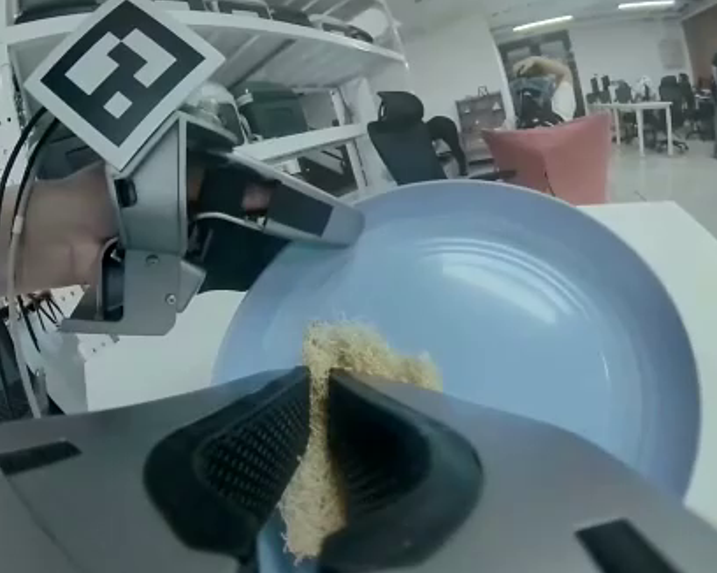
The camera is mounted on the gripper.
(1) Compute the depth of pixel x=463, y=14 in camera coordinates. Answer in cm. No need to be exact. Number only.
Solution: 294
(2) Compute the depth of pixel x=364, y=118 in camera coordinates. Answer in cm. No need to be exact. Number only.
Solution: 173
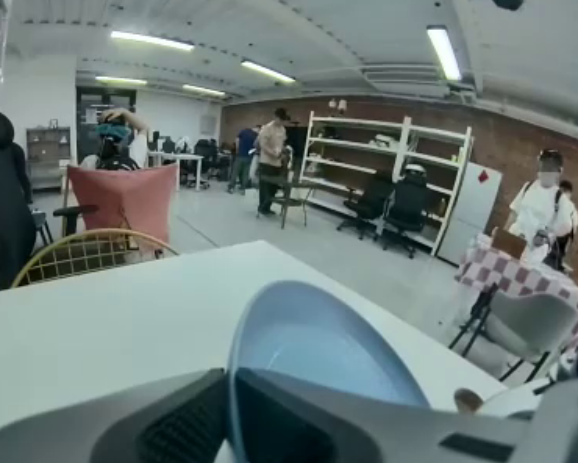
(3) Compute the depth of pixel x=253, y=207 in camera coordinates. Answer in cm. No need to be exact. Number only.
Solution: 418
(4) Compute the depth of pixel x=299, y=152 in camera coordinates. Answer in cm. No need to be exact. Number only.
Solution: 535
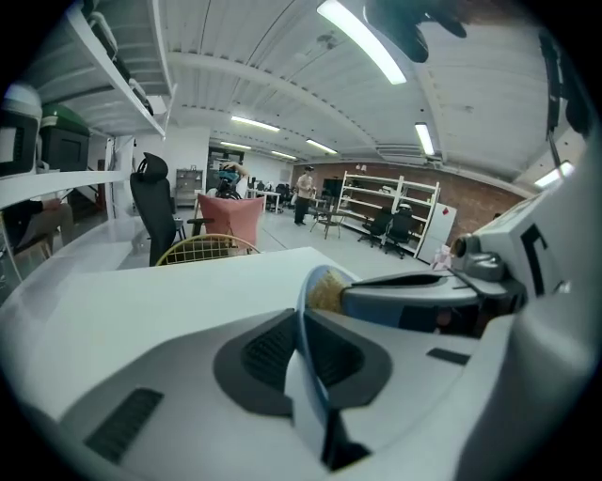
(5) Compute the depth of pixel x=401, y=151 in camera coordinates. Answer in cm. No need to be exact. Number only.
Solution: 307
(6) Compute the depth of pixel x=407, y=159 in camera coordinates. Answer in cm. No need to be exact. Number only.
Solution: 319
